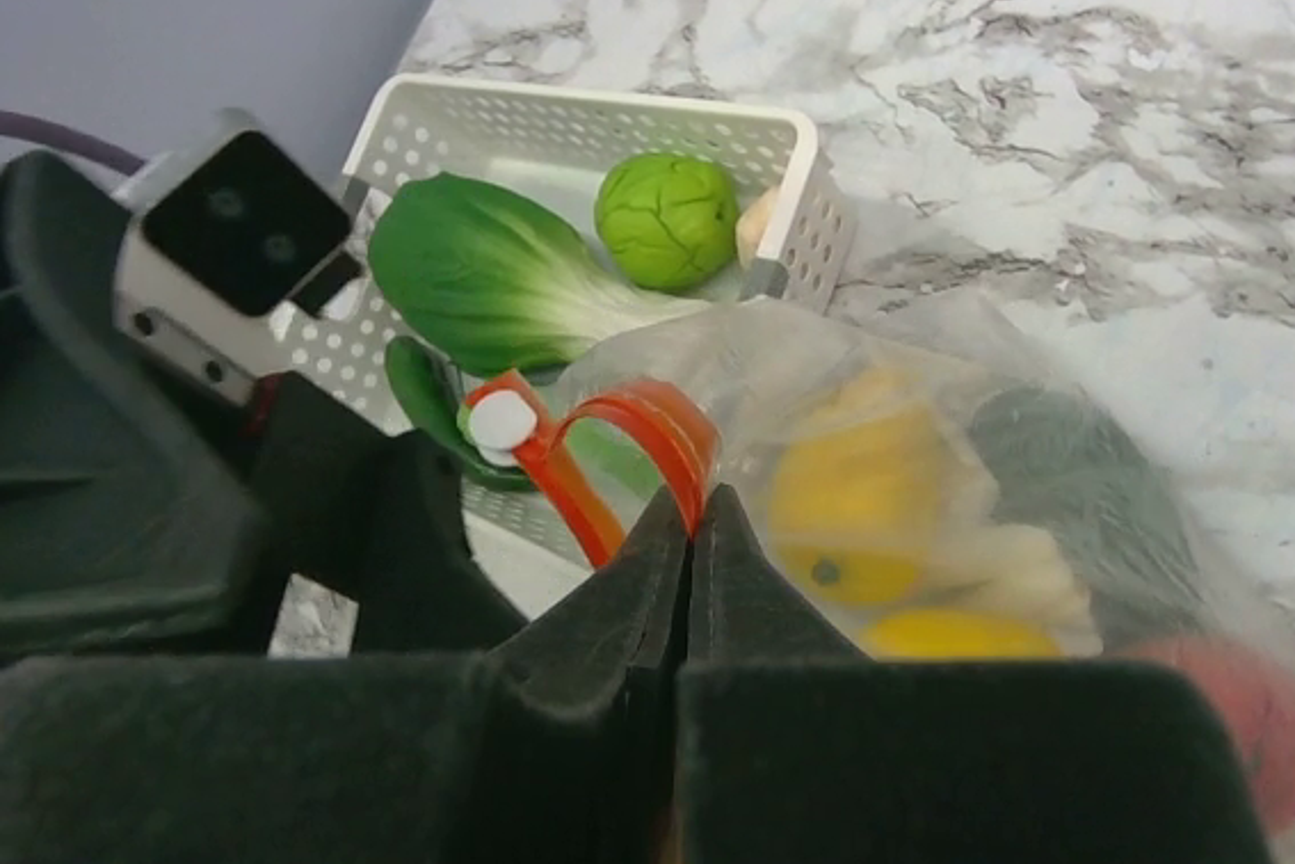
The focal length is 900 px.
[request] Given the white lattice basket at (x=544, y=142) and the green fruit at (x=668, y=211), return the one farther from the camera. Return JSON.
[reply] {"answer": "white lattice basket"}
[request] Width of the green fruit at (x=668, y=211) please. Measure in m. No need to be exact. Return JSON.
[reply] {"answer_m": 0.07}
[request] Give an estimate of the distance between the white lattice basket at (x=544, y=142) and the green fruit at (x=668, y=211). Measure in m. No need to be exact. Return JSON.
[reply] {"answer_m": 0.14}
